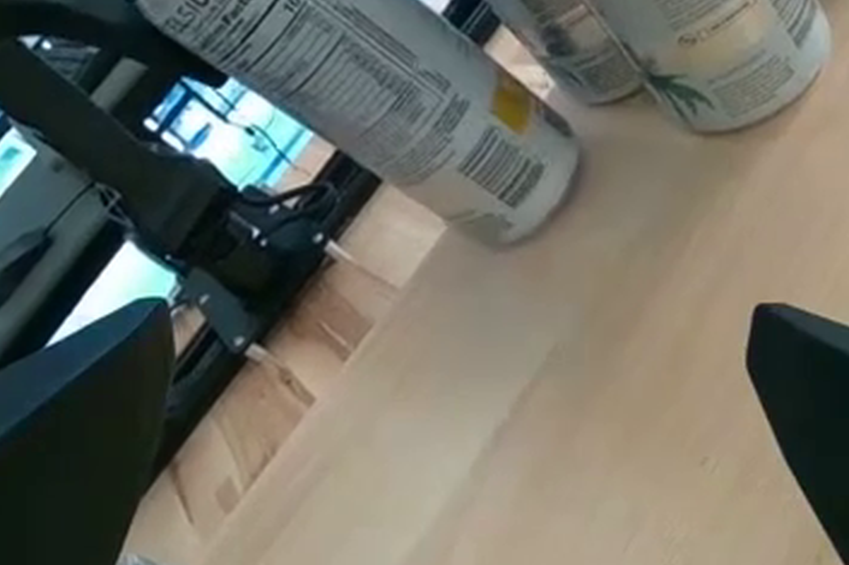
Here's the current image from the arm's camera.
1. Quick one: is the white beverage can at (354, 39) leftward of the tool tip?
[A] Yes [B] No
[A]
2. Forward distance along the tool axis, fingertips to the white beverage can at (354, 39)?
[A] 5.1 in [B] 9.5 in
[A]
